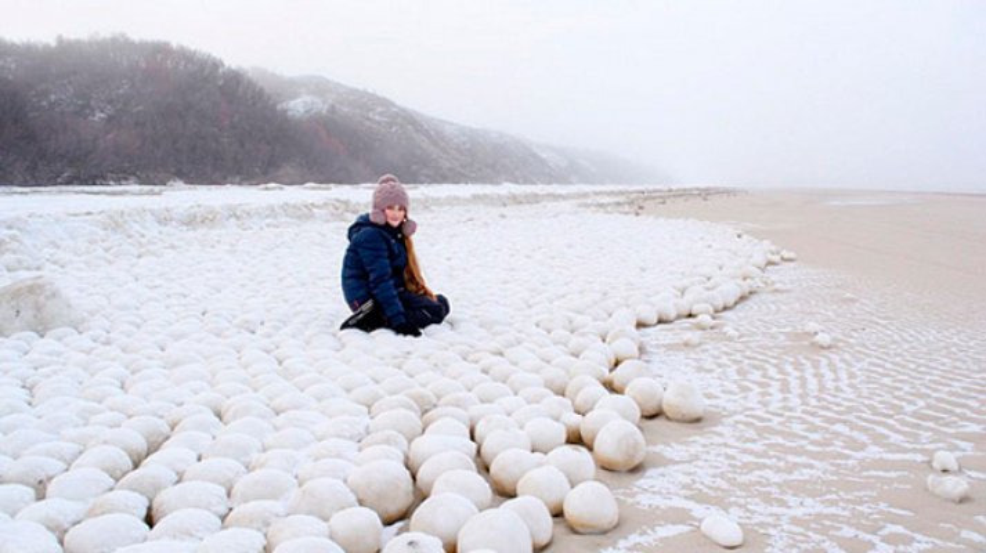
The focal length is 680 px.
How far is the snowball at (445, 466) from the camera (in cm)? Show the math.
Edges: (415, 485), (472, 459)
True size: about 20.6 cm
Size in the image = sqrt((472 - 415)^2 + (485 - 459)^2) = 63 px
Distance from the camera = focal length * true size / size in the image = 680 * 20.6 / 63 = 222.3 cm
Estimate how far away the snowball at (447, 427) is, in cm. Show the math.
Edges: (424, 430), (470, 434)
True size: about 17.3 cm
Size in the image = sqrt((470 - 424)^2 + (434 - 430)^2) = 46 px
Distance from the camera = focal length * true size / size in the image = 680 * 17.3 / 46 = 255.7 cm
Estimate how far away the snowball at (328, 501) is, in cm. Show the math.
Edges: (290, 513), (347, 485)
True size: about 18.7 cm
Size in the image = sqrt((347 - 290)^2 + (513 - 485)^2) = 64 px
Distance from the camera = focal length * true size / size in the image = 680 * 18.7 / 64 = 198.7 cm
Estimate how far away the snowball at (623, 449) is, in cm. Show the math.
Edges: (592, 445), (646, 445)
True size: about 19.3 cm
Size in the image = 646 - 592 = 54 px
Distance from the camera = focal length * true size / size in the image = 680 * 19.3 / 54 = 243.0 cm
